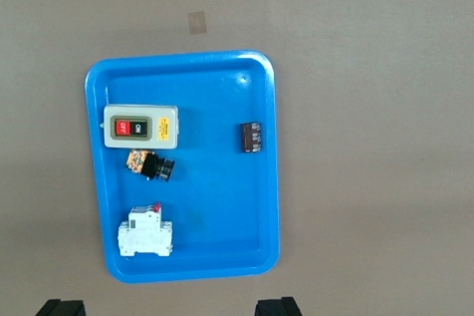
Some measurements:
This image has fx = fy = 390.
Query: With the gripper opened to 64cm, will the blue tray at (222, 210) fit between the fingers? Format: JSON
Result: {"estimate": true}
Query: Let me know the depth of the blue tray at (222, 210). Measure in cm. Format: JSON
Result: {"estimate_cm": 60.4}
